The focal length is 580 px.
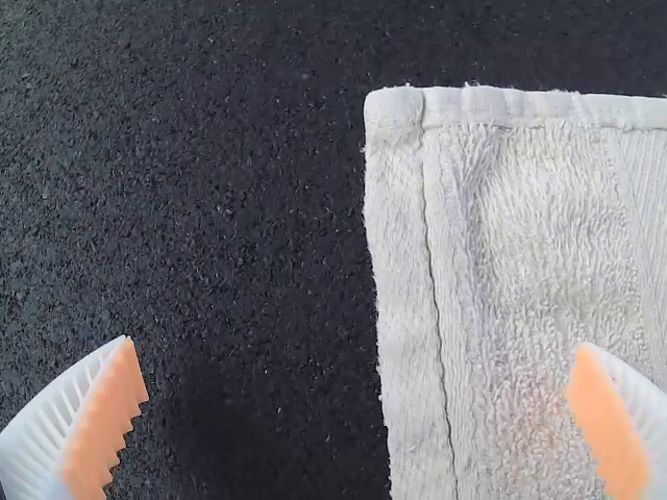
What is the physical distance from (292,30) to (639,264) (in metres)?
0.10

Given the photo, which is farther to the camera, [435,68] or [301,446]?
[435,68]

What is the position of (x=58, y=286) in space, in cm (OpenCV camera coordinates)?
(-7.3, 0.6, 12.2)

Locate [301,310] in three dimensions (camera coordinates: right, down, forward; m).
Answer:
(-0.012, 0.011, 0.120)

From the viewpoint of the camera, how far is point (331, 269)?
122 millimetres

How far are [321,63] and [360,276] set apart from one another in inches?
2.17

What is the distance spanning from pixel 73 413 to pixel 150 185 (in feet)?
0.20

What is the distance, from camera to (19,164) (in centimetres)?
13.1

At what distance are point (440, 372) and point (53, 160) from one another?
11.1 centimetres

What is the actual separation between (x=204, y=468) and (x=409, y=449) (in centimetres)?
4.3

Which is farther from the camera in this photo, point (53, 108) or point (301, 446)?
point (53, 108)

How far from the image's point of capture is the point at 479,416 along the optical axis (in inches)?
4.47

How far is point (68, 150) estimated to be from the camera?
13.1 centimetres

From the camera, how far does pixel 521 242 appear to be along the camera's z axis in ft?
0.40

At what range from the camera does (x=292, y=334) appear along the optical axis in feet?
0.39

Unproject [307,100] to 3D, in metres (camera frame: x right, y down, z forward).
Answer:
(-0.012, -0.038, 0.133)

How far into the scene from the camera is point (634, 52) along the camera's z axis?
138mm

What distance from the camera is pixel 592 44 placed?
0.14 m

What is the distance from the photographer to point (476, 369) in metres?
0.12

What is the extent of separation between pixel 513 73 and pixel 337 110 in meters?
0.05
